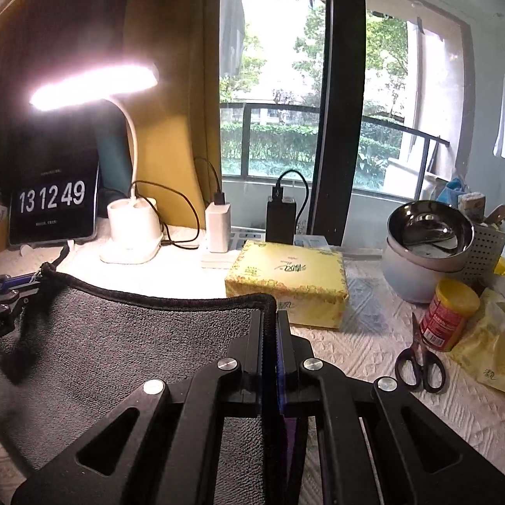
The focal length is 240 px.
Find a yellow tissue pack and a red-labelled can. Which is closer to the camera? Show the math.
Yellow tissue pack: at (290, 284), depth: about 22.3 cm
Red-labelled can: at (449, 315), depth: about 18.2 cm
Comparison: 18.2 < 22.3
Closer: red-labelled can
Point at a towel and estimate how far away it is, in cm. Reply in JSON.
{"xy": [123, 350], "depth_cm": 12.2}
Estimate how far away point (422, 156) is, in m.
1.68
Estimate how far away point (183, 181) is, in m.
0.33
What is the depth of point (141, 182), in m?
0.34
